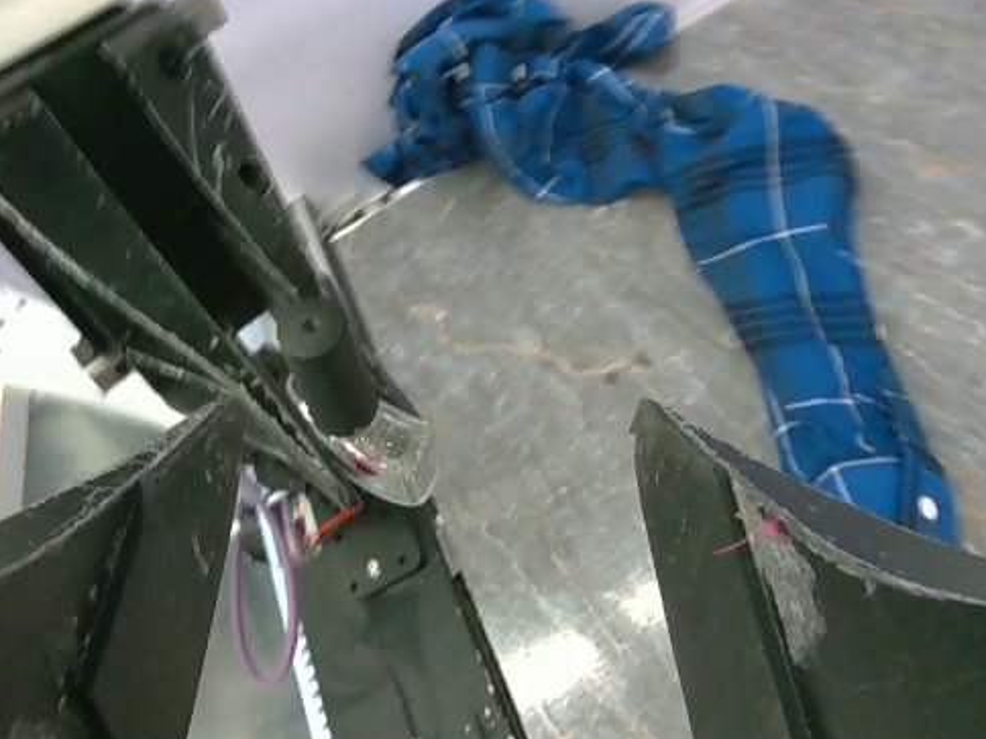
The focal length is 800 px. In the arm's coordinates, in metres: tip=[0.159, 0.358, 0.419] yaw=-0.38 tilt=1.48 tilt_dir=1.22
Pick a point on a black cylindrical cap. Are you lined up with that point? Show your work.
Black cylindrical cap: at (318, 347)
Spot straight below the gripper: (692, 716)
Offset right in the picture ≈ -0.022 m
Offset up in the picture ≈ 0.016 m
Picture right, in the arm's axes = (cos(yaw), sin(yaw)) = (cos(-0.38), sin(-0.38)) = (0.929, -0.371)
Picture up, in the arm's axes = (-sin(yaw), cos(yaw)) = (0.371, 0.929)
Move = offset right × picture right + offset up × picture up = -0.022 × (0.929, -0.371) + 0.016 × (0.371, 0.929) = (-0.015, 0.023) m
Goal = tip + move = (0.159, 0.358) + (-0.015, 0.023) = (0.144, 0.381) m
Distance to move = √((-0.015)² + 0.023²) = 0.027 m
Lined up (within 0.02 m)? 0.027 ≥ 0.02, so no
